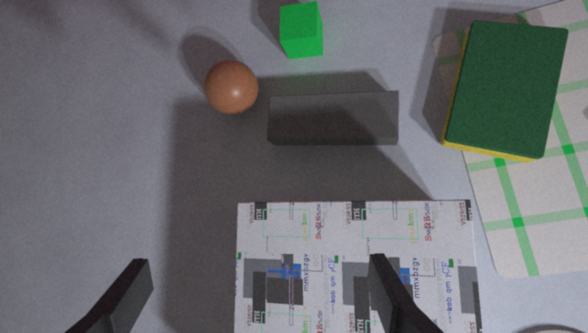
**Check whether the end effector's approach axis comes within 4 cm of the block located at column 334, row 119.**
no

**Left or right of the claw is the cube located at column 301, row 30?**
right

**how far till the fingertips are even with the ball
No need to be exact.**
20 cm

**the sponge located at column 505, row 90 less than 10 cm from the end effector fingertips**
no

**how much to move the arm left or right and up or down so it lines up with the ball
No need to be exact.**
left 4 cm / up 6 cm

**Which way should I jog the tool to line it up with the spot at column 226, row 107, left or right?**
left

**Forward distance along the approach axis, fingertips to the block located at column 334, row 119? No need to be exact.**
18 cm

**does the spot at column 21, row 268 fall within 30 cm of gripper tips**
no

